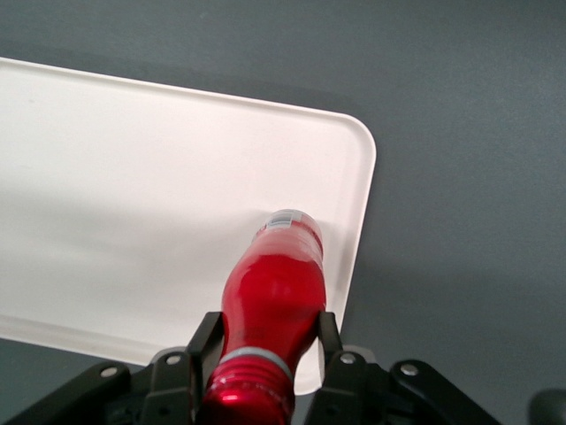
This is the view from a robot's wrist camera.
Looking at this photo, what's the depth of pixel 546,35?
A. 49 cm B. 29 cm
B
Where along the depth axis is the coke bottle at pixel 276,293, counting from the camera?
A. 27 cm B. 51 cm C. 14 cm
C
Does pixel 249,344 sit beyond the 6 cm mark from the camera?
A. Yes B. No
A
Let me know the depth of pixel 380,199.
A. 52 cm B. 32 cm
B
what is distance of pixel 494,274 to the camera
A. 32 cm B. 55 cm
A
